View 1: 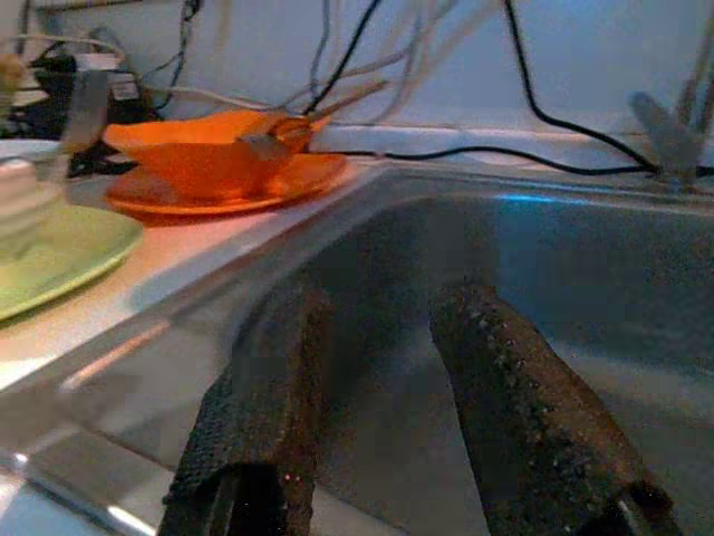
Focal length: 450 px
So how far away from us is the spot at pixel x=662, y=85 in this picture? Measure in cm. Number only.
39.8
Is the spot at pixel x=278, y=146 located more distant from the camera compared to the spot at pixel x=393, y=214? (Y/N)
N
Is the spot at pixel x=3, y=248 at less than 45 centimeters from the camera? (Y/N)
Y
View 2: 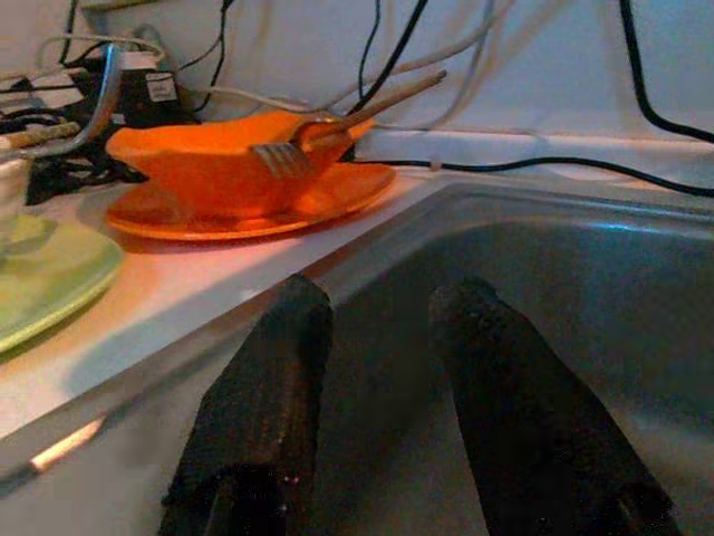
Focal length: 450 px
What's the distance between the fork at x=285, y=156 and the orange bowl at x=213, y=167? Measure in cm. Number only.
5.3
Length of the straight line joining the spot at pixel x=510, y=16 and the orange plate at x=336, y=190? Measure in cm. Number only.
20.6
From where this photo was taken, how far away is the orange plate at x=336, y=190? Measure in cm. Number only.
35.8
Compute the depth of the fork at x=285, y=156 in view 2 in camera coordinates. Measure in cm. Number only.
25.3
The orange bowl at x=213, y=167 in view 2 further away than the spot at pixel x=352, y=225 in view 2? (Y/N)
N
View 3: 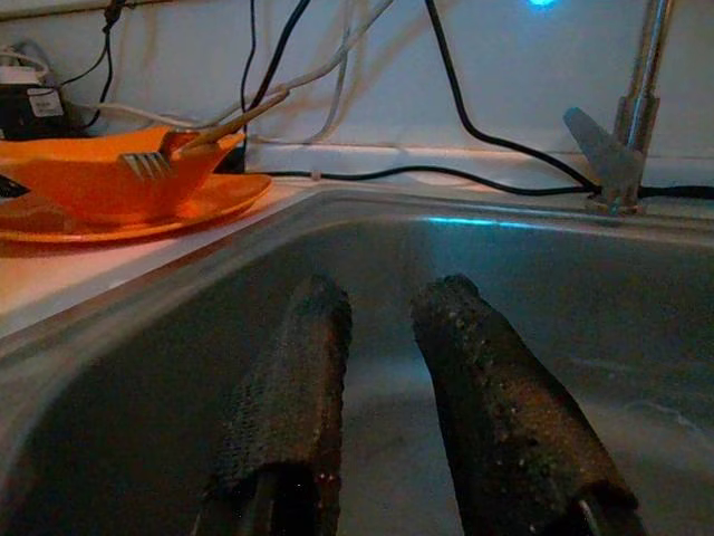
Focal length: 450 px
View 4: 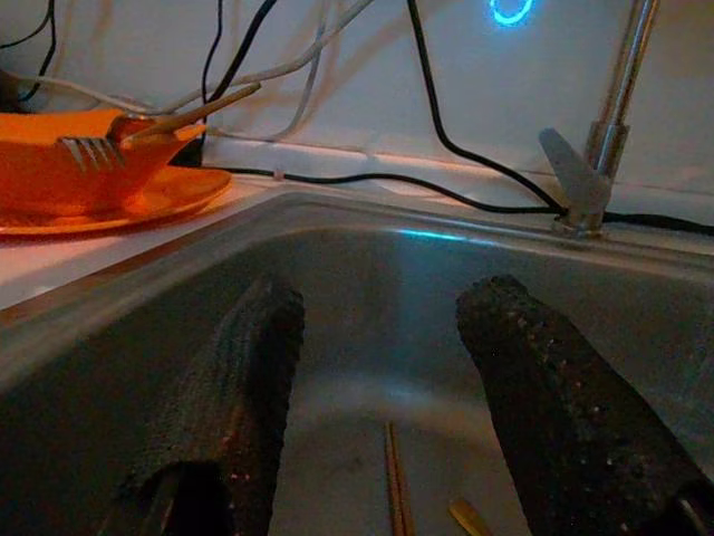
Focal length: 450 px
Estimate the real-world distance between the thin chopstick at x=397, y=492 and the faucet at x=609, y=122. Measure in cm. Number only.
32.0
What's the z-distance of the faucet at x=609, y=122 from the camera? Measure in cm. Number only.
33.5
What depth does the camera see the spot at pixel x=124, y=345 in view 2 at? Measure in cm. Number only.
18.6
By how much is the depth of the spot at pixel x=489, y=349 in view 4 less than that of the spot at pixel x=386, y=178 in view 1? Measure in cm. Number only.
36.2
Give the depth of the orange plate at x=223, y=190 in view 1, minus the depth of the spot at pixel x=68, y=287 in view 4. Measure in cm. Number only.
16.8
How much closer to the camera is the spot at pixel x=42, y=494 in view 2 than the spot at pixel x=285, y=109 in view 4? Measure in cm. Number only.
34.3
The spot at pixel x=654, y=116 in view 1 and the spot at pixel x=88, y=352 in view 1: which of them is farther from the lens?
spot at pixel x=654, y=116 in view 1
